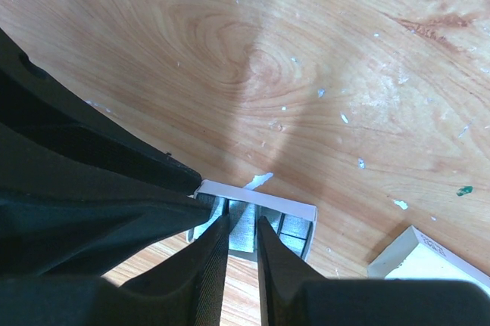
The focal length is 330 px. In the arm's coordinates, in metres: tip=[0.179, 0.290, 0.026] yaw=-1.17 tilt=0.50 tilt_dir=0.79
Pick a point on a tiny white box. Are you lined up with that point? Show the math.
Tiny white box: pixel (415, 259)
Going straight down, the gripper lands at: (242, 221)
Gap right in the picture ≈ 0.075 m
Gap up in the picture ≈ -0.006 m
Picture right, in the arm's axes = (cos(yaw), sin(yaw)) = (cos(-1.17), sin(-1.17)) = (0.390, -0.921)
Picture up, in the arm's axes = (-sin(yaw), cos(yaw)) = (0.921, 0.390)
Move = gap right × picture right + gap up × picture up = 0.075 × (0.390, -0.921) + (-0.006) × (0.921, 0.390) = (0.024, -0.071) m
Goal = tip + move = (0.179, 0.290) + (0.024, -0.071) = (0.203, 0.219) m
Distance to move = √(0.024² + (-0.071)²) = 0.075 m
Lined up (within 0.02 m)? 0.075 ≥ 0.02, so no
